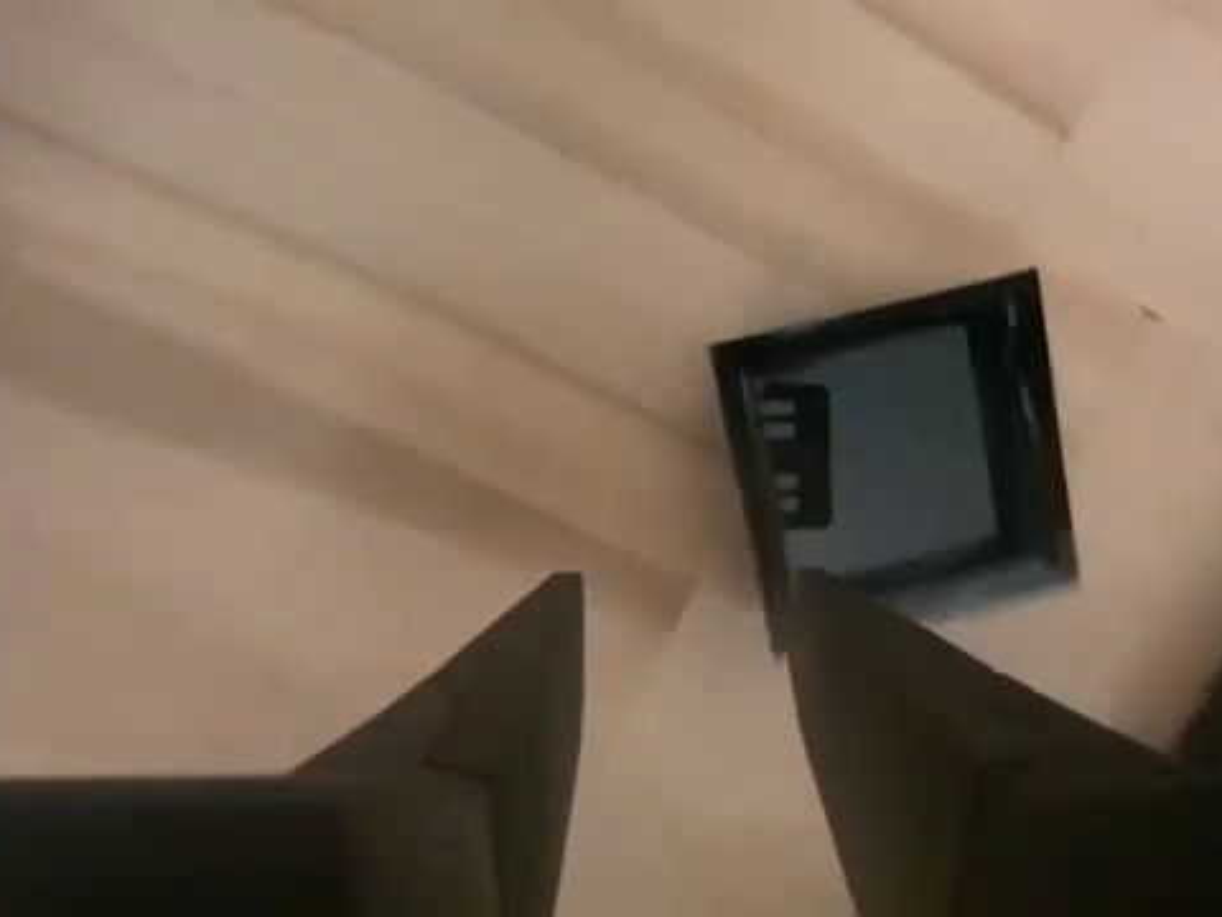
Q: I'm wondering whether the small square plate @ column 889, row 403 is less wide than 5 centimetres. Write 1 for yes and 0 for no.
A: 0
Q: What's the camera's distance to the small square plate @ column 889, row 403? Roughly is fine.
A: about 16 centimetres
